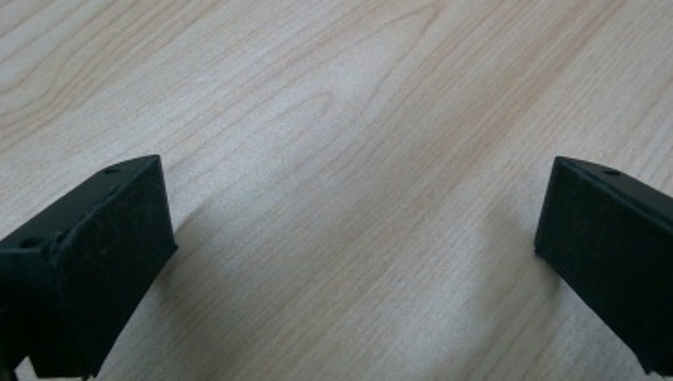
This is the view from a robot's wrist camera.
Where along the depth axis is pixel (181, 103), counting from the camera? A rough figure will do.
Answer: I'd estimate 11 cm.
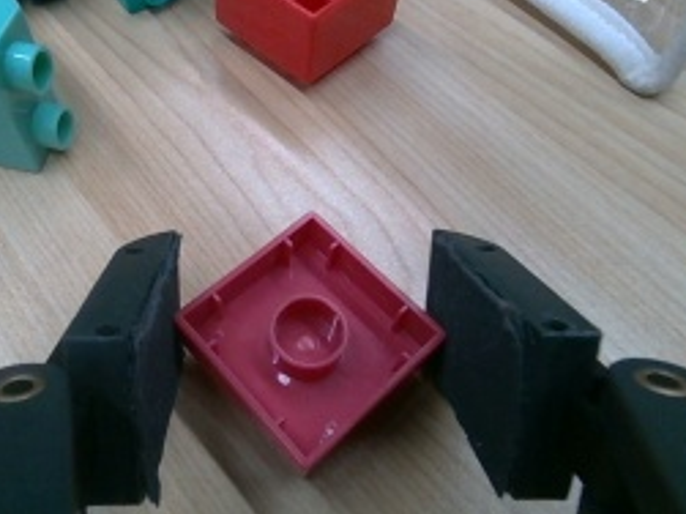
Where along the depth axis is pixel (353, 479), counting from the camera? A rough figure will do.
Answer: I'd estimate 10 cm.
